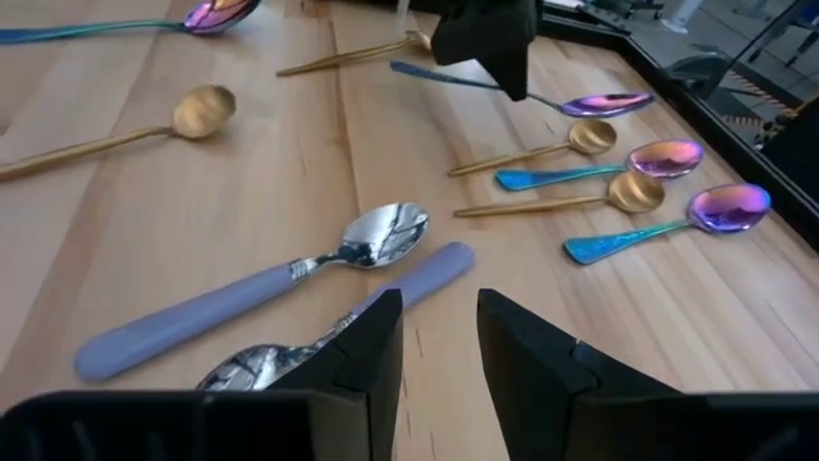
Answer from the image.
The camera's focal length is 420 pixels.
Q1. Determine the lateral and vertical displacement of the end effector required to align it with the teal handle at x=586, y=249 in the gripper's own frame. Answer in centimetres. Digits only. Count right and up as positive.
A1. (+11, -5)

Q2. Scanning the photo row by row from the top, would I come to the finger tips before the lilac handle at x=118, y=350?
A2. yes

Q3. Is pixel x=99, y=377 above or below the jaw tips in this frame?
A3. below

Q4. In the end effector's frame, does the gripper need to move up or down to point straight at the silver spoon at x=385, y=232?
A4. down

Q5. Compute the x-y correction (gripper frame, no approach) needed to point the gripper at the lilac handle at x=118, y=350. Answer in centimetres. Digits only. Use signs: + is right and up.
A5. (-12, -4)

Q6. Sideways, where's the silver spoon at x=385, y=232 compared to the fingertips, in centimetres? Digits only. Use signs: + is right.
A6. -2

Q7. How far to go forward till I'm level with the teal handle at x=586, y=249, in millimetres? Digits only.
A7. 155

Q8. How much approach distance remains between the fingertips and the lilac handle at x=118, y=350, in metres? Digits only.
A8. 0.04

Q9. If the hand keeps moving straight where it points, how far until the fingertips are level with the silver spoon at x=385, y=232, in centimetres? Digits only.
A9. 11

